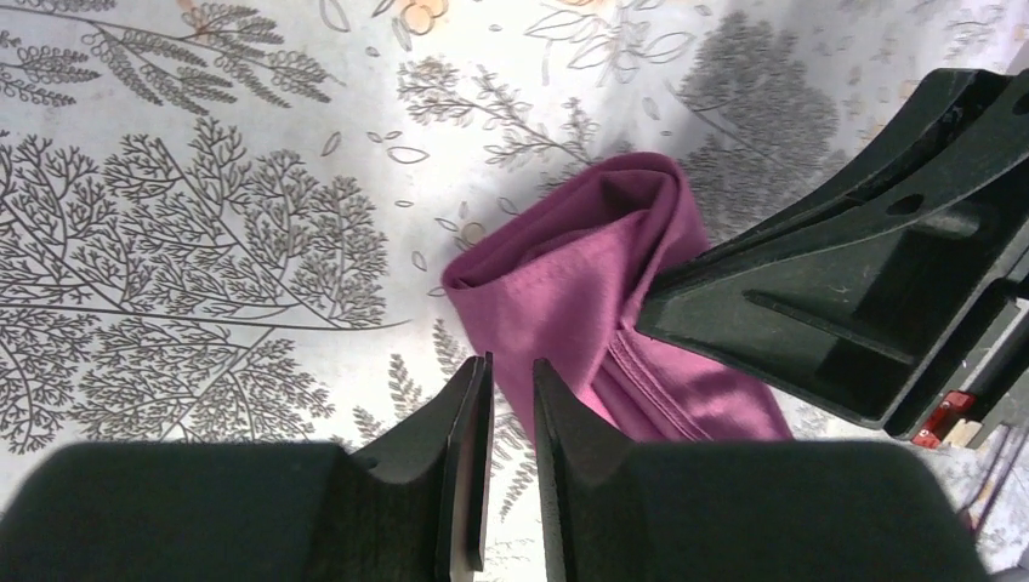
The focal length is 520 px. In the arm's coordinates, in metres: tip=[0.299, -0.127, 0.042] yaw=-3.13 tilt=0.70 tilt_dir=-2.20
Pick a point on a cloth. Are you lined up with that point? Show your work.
Cloth: at (547, 285)
Going straight down, the gripper lands at: (486, 341)
Error right in the image ≈ 0.016 m
Error up in the image ≈ 0.019 m
Image right, in the arm's axes = (cos(yaw), sin(yaw)) = (cos(-3.13), sin(-3.13)) = (-1.000, -0.012)
Image up, in the arm's axes = (-sin(yaw), cos(yaw)) = (0.012, -1.000)
Move = error right * image right + error up * image up = 0.016 * (-1.000, -0.012) + 0.019 * (0.012, -1.000) = (-0.016, -0.019) m
Target = tip + move = (0.299, -0.127) + (-0.016, -0.019) = (0.283, -0.146) m
Distance to move = sqrt((-0.016)^2 + (-0.019)^2) = 0.025 m
Lined up (within 0.02 m)? 0.025 >= 0.02, so no
